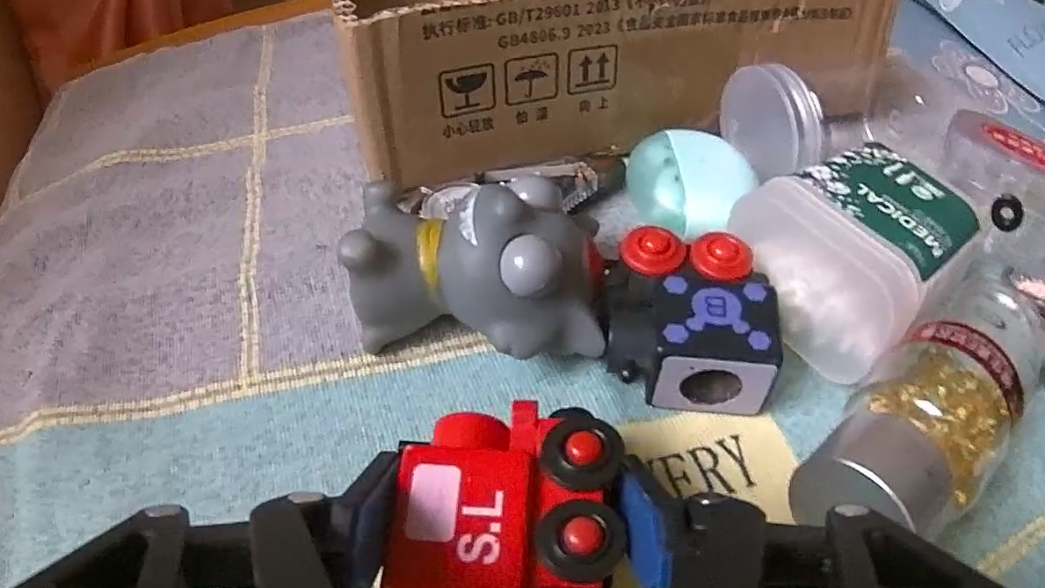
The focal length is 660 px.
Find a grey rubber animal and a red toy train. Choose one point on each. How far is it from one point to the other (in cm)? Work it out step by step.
Grey rubber animal: pixel (510, 267), depth ≈ 16.8 cm
Red toy train: pixel (505, 529), depth ≈ 12.5 cm
Difference in the image plane ≈ 5.4 cm
Depth difference = 16.8 − 12.5 = 4.3 cm
Straight-line distance = √(difference in the image plane² + depth difference²) = √(5.4² + 4.3²) = 6.9 cm
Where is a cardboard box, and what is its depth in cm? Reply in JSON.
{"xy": [534, 21], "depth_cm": 21.0}
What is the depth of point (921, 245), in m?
0.170
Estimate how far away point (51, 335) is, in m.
0.202
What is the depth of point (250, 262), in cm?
23.1
